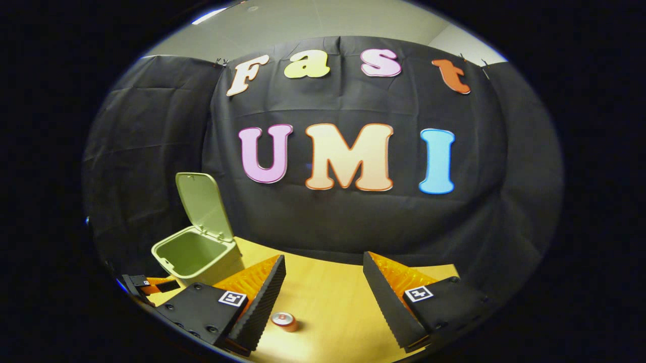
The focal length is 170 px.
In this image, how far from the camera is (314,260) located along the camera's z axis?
70.5 cm

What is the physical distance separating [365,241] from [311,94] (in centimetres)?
74.0

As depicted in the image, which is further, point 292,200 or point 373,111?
point 292,200

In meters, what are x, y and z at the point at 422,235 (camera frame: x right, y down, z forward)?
(0.455, 0.191, 0.611)

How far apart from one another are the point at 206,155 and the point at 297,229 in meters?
0.74

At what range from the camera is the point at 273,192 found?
2.394 feet

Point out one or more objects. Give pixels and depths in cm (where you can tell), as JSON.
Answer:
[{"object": "desk", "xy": [328, 283], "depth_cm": 56.0}, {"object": "bin", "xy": [197, 254]}, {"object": "red pop can", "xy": [284, 319]}]

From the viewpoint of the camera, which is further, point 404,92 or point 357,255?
point 357,255

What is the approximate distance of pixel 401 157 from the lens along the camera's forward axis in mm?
537

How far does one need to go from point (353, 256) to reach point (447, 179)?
57.3cm

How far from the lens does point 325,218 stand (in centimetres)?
70.5

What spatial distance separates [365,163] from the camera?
0.58m

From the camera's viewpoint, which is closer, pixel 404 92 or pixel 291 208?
pixel 404 92

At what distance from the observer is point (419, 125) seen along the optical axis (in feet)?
1.55

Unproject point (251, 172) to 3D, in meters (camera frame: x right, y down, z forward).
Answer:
(-0.316, -0.132, 0.725)

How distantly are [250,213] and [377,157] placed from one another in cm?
67.3

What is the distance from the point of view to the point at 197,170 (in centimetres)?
86.6

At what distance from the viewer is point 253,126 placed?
641mm
